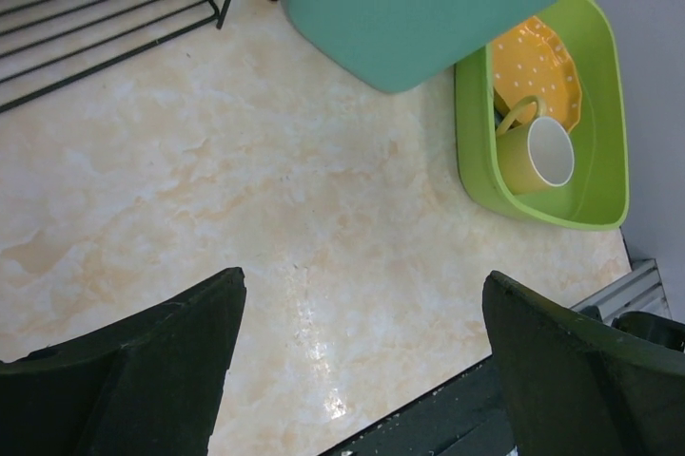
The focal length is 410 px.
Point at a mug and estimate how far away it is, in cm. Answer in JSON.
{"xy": [533, 147], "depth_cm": 48.3}
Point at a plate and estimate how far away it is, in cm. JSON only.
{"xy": [533, 64], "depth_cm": 59.6}
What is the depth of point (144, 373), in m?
0.082
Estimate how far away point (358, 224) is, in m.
0.443
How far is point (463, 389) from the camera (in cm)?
48.0
